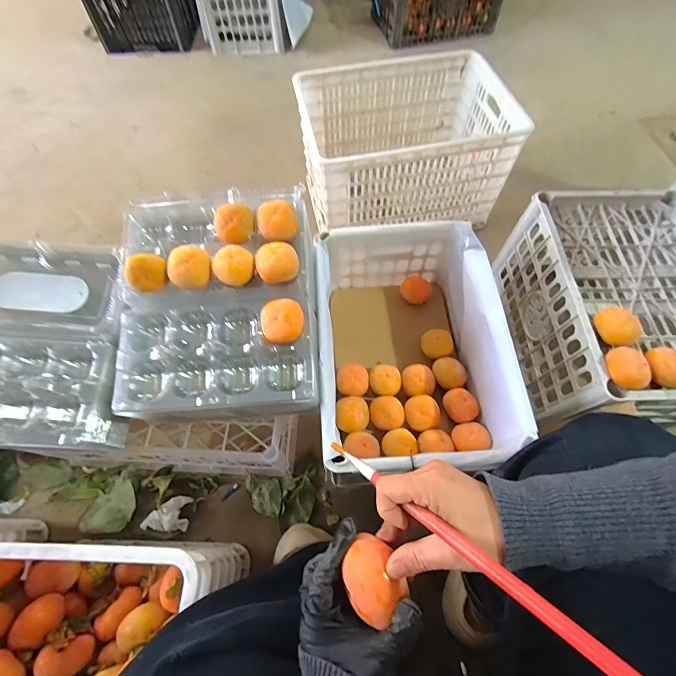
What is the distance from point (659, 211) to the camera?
726mm

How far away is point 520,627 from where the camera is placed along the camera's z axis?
1.192 ft

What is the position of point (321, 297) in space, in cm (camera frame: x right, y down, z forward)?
(-2.8, -6.8, 59.6)

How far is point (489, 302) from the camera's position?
0.596 m

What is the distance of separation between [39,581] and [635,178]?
1753 millimetres

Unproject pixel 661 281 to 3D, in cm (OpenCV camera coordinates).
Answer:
(59.2, -10.4, 65.4)

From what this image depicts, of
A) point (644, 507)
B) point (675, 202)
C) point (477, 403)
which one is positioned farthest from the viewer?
point (675, 202)

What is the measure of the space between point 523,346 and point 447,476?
62.0cm

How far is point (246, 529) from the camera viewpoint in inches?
26.51

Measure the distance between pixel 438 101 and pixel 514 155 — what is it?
13.84 inches

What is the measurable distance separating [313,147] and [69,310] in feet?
1.764

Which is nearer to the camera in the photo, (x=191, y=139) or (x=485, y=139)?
(x=485, y=139)

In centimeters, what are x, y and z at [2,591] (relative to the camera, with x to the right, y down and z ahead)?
(-43.1, 32.6, 46.0)

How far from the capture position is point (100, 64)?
1.425 metres

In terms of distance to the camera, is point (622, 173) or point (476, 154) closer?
point (476, 154)

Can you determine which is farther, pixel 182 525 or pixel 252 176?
pixel 252 176

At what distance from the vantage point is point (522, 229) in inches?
30.39

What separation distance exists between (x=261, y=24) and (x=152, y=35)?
0.457 meters

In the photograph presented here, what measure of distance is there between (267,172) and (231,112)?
42.3 cm

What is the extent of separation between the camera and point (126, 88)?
1.334 meters

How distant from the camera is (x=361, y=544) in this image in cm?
28.2

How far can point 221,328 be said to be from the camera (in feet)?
1.606

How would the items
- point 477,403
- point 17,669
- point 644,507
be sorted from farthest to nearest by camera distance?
1. point 477,403
2. point 17,669
3. point 644,507
